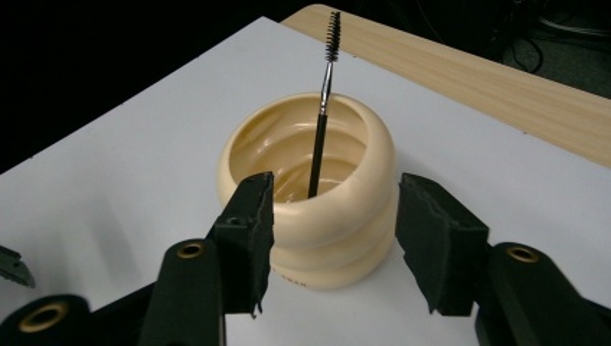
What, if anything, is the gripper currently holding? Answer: The gripper does not appear to be holding anything, as its jaws are open.
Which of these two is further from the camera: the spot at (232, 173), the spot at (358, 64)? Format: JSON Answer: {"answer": "spot at (358, 64)"}
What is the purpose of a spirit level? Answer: A spirit level is used to check whether a surface is perfectly horizontal or vertical.
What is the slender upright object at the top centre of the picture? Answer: A thin black brush
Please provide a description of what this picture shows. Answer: A cream ribbed pot containing a thin black spiral-bristled brush stands on a pale tabletop between the open black jaws of a gripper.
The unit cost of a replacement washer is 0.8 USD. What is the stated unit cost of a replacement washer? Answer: 0.8 USD
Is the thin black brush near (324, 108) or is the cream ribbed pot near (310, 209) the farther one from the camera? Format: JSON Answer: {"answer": "thin black brush"}
